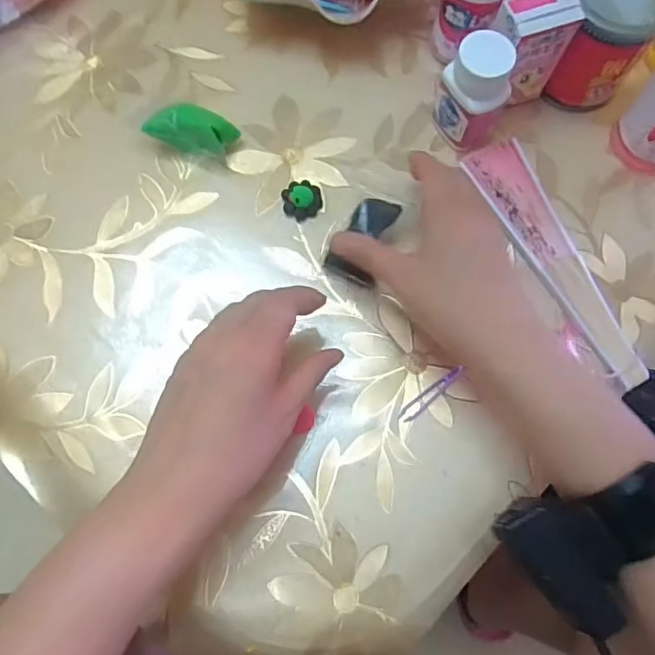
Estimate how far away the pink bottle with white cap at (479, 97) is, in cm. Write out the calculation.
Edge pixels: (506, 37), (446, 140)
Actual span across the view ≈ 8.9 cm
Span in the image = √((506 - 446)² + (140 - 37)²) = 119 px
Focal length ≈ 550 px
Distance = focal length × actual span / span in the image = 550 × 8.9 / 119 = 41.1 cm
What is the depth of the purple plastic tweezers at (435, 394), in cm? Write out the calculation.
Edge pixels: (400, 420), (461, 368)
Actual span across the view ≈ 5.7 cm
Span in the image = √((461 - 400)² + (420 - 368)²) = 80 px
Distance = focal length × actual span / span in the image = 550 × 5.7 / 80 = 39.2 cm
